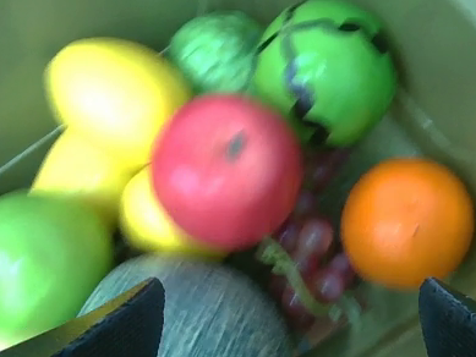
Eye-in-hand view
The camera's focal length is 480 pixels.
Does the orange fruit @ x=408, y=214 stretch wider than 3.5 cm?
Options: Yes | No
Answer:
Yes
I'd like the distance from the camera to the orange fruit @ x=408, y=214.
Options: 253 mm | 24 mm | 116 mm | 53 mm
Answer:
253 mm
